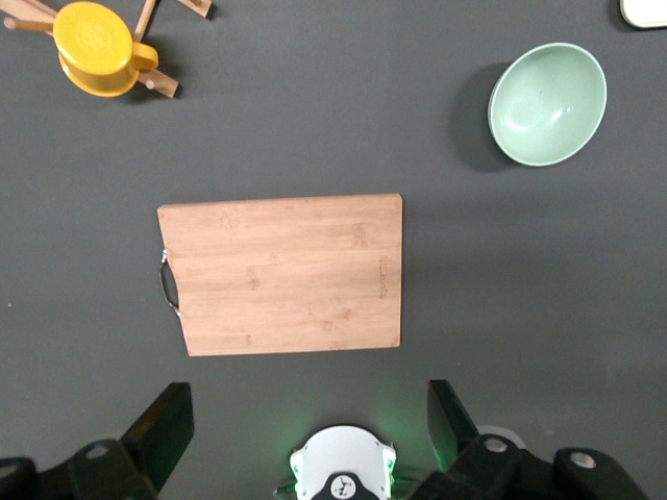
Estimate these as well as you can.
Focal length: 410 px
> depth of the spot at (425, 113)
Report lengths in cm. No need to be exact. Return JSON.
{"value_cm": 51}
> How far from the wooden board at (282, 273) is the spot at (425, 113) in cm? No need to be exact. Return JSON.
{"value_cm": 29}
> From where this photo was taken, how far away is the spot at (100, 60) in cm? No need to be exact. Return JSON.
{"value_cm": 39}
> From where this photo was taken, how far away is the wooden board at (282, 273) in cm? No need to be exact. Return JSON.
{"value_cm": 58}
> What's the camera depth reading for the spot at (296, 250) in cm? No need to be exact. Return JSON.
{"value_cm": 56}
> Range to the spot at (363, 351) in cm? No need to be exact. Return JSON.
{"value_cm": 64}
